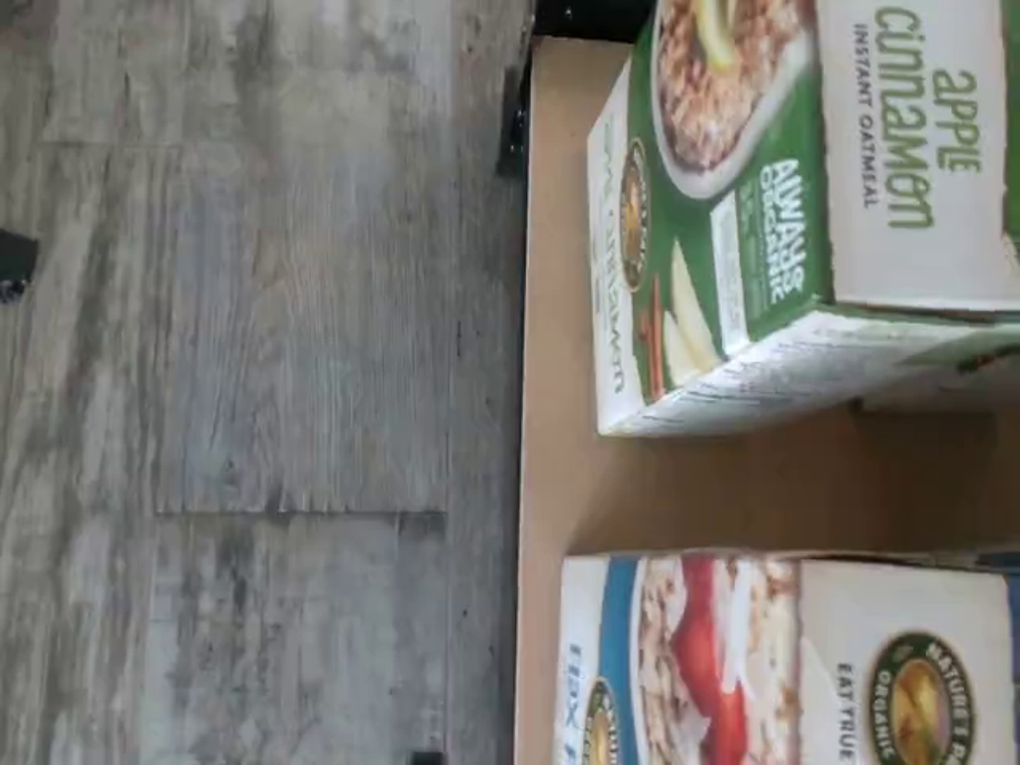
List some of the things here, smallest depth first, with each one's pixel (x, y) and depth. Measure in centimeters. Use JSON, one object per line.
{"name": "green oatmeal box", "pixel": [797, 206], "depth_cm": 19.7}
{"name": "blue white oatmeal box", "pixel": [670, 659], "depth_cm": 23.9}

